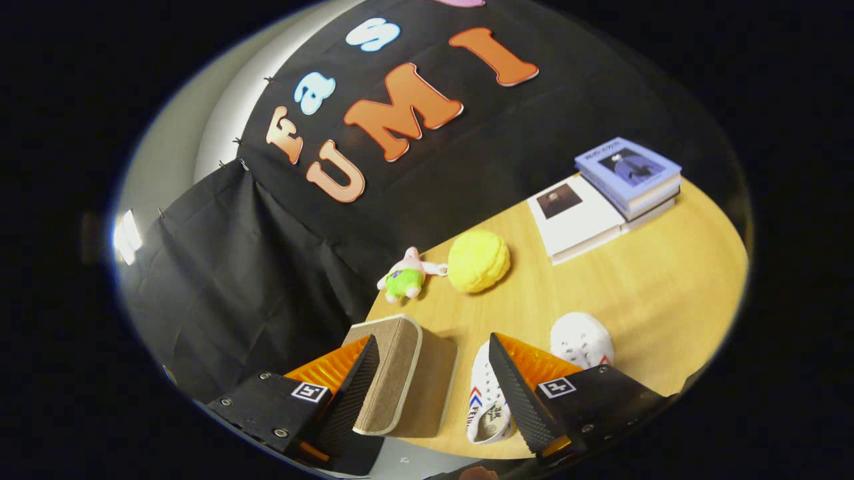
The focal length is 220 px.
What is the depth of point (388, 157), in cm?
72.6
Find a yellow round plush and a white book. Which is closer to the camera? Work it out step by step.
Yellow round plush: pixel (478, 255), depth ≈ 45.0 cm
White book: pixel (579, 221), depth ≈ 38.8 cm
Comparison: 38.8 < 45.0
Closer: white book
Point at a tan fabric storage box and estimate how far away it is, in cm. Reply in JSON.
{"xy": [407, 372], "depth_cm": 28.1}
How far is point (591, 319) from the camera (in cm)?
23.9
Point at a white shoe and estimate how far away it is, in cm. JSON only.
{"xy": [582, 345], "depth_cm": 21.7}
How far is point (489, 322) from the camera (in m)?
0.41
